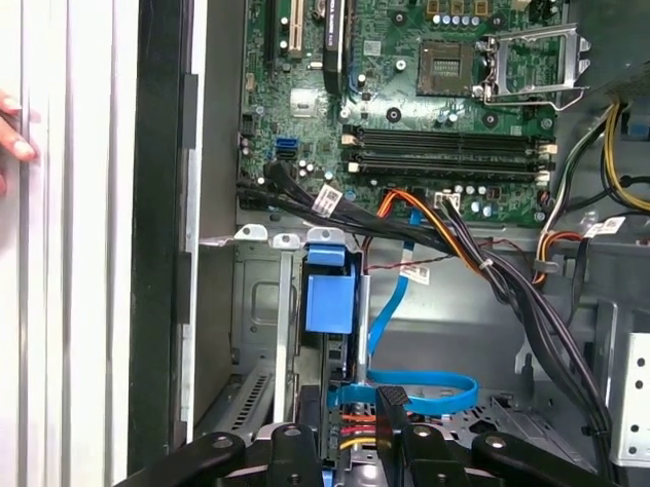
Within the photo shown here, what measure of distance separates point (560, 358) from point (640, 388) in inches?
1.74

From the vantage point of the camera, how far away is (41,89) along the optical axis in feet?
1.158

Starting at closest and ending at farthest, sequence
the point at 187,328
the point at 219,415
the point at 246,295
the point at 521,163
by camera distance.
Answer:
the point at 187,328, the point at 219,415, the point at 521,163, the point at 246,295

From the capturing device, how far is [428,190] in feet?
1.033

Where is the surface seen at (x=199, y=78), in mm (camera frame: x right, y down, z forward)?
(-54, -71, 176)

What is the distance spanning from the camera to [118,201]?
352 millimetres

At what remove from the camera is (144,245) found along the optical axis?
173mm

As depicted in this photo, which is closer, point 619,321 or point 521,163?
point 619,321

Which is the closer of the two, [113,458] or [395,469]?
[395,469]

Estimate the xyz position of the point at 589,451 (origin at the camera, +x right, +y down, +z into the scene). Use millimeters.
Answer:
(170, 134, 257)

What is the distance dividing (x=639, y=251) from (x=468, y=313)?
0.148 meters

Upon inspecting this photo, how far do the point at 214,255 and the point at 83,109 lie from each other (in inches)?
7.69

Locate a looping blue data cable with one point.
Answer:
(437, 405)

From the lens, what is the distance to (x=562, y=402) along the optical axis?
0.294m

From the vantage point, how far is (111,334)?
357mm

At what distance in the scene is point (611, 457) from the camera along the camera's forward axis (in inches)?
7.28

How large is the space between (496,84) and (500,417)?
25.7cm

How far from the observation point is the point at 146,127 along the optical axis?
17.1 cm
